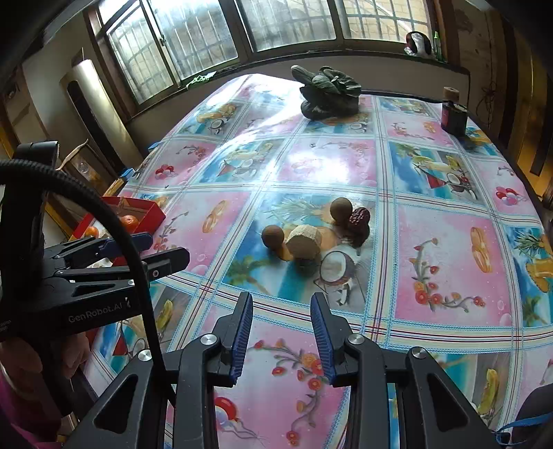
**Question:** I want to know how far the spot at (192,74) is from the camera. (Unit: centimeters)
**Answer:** Around 117.5 centimeters

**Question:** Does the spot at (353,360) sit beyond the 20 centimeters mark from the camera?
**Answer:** No

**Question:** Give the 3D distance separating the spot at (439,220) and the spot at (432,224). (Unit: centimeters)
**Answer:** Around 1.1 centimeters

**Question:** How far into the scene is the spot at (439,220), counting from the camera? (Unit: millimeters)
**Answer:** Around 172 millimeters

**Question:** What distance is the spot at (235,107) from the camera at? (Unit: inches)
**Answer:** Around 16.7 inches

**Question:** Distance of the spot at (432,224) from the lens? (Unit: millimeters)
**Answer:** Around 173 millimeters

